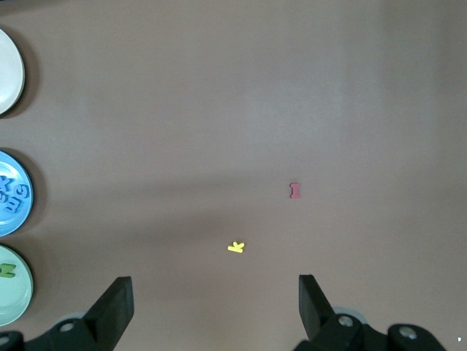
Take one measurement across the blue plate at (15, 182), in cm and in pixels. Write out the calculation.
Real size ≈ 15.1 cm
Edge pixels: (16, 161), (16, 229)
Size in pixels = 229 − 161 = 68 px
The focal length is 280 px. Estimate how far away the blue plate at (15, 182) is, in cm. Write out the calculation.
Depth = focal length × real size / size in pixels = 280 × 15.1 / 68 = 62.2 cm
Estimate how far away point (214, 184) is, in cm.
61.0
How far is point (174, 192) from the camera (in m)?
0.616
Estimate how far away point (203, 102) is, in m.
0.592
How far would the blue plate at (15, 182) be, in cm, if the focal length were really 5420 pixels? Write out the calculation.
Depth = focal length × real size / size in pixels = 5420 × 15.1 / 68 = 1203.6 cm
